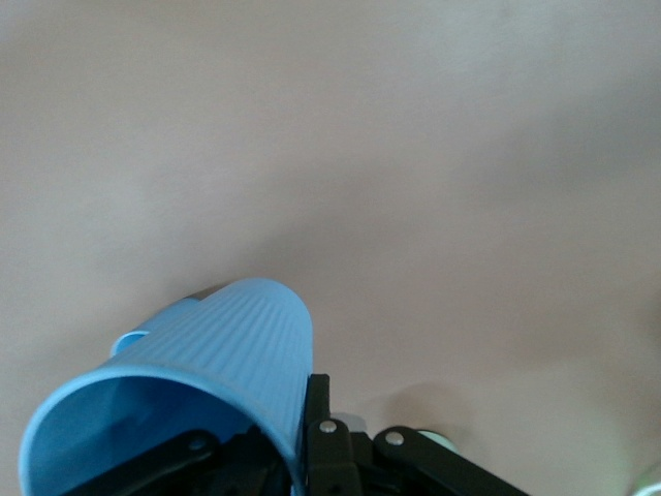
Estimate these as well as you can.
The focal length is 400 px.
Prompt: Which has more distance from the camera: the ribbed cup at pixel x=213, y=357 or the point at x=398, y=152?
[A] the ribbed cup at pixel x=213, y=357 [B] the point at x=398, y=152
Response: B

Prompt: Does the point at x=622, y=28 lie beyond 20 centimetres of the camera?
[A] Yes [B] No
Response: A

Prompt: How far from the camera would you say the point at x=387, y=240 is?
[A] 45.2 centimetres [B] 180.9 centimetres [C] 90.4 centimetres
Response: A

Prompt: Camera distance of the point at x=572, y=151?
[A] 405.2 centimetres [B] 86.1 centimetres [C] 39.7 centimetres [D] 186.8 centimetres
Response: C

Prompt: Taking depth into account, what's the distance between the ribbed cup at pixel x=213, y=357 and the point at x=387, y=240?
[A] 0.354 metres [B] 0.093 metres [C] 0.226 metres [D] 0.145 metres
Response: A

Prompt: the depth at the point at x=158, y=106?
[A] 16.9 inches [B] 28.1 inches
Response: A

